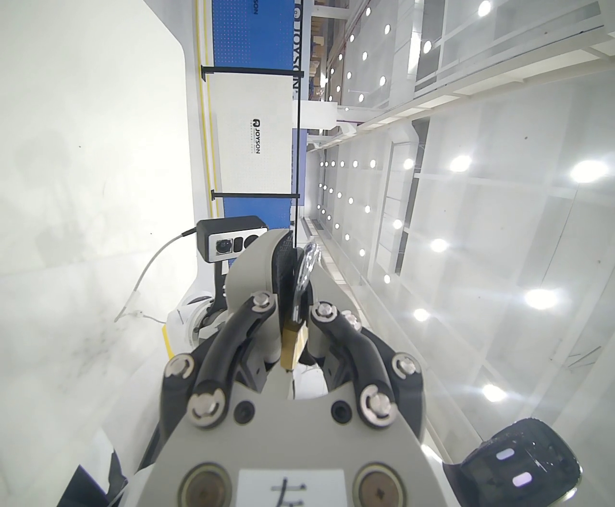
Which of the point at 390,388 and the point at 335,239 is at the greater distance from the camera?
The point at 335,239
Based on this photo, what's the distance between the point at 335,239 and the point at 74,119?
6.89 metres
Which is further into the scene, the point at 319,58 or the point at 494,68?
The point at 319,58
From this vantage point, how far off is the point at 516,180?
2.67 metres
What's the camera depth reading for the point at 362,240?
5.93 metres
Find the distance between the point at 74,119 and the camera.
0.24 metres
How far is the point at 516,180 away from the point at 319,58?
5.37 metres
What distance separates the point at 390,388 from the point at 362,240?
6.10 metres
